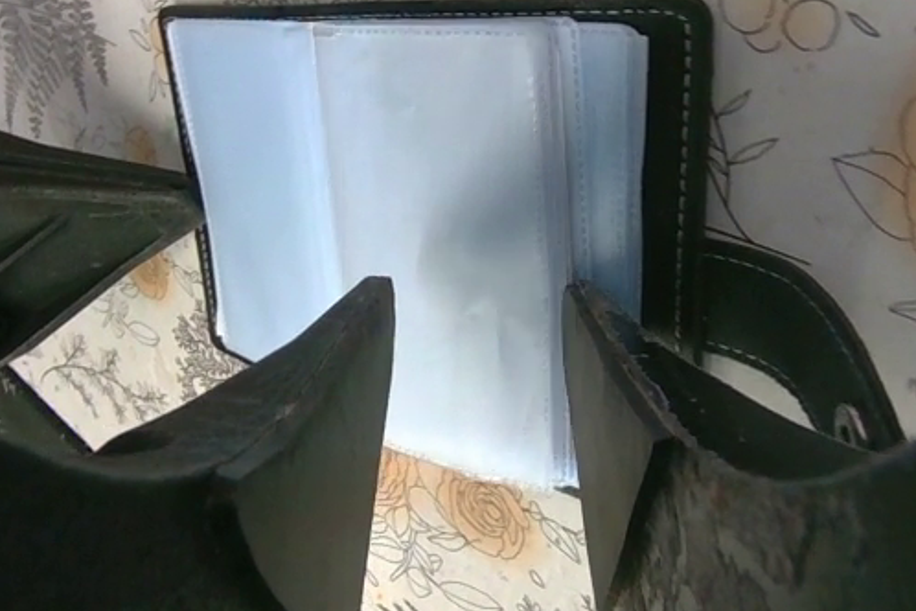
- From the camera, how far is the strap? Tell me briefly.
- Approximately 13.4 cm.
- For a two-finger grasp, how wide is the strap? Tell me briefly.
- Close to 1.7 cm.
